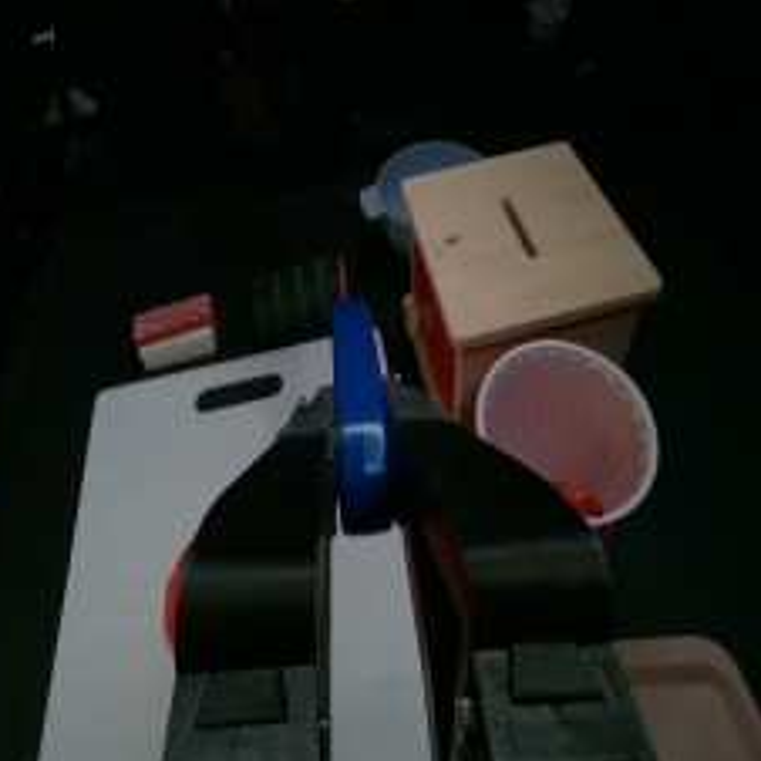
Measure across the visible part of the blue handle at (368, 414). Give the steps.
True size ≈ 1.2 cm
Edge pixels: (334, 416), (388, 414)
Size in the image = √((388 - 334)² + (416 - 414)²) = 54 px
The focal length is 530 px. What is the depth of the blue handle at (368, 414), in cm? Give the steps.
Depth = focal length · true size / size in the image = 530 · 1.2 / 54 = 11.8 cm
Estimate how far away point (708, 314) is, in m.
0.484
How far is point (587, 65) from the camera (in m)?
0.714
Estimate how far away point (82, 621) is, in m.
0.383
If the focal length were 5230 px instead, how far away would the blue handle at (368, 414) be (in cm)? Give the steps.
Depth = focal length · true size / size in the image = 5230 · 1.2 / 54 = 116.2 cm
